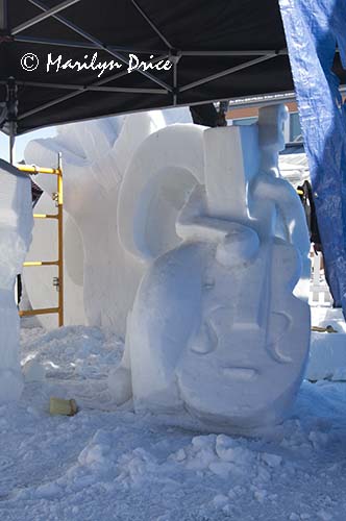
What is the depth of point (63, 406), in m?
3.275
